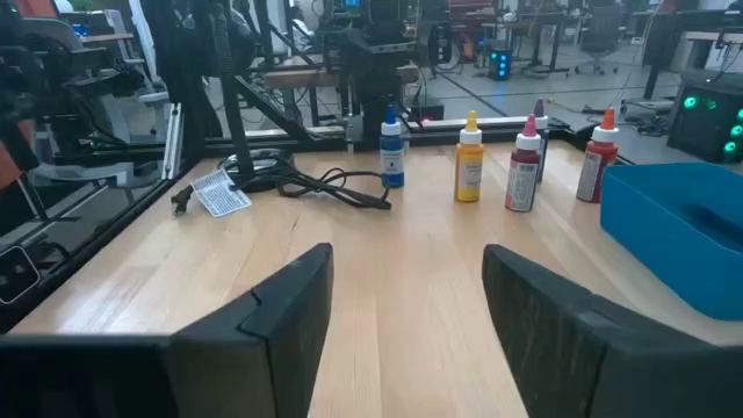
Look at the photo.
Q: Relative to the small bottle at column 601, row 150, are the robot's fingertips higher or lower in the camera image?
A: Lower.
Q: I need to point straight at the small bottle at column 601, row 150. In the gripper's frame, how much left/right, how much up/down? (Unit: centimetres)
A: Right by 26.8 cm, down by 3.5 cm.
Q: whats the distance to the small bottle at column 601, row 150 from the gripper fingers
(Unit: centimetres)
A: 44.5 cm.
